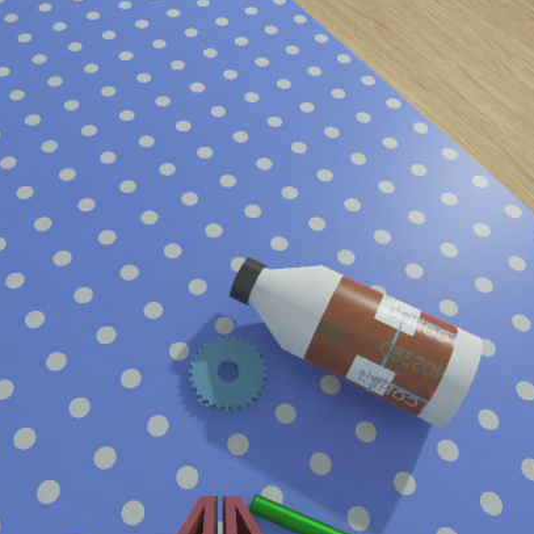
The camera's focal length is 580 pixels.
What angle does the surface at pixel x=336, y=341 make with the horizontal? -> 48 deg
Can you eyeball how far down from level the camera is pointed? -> 58 deg
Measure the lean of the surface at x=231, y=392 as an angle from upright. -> 90 deg
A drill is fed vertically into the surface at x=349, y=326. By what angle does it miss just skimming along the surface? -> 65 deg
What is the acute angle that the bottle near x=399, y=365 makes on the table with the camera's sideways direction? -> 26 deg
